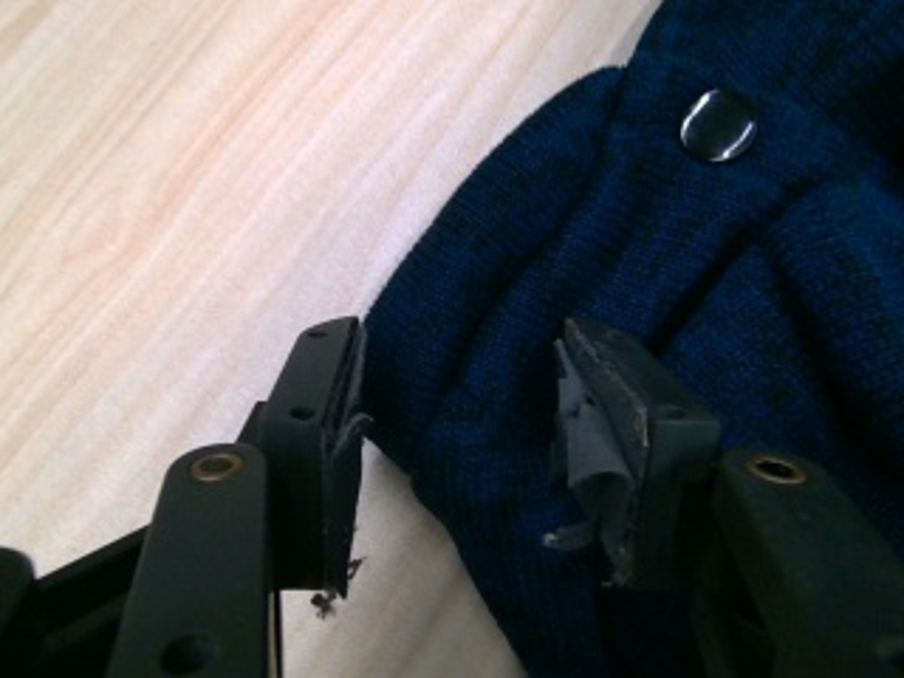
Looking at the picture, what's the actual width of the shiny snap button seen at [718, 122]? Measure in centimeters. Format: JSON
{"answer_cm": 1.2}
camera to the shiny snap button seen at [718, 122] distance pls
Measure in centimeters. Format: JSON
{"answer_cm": 10.7}
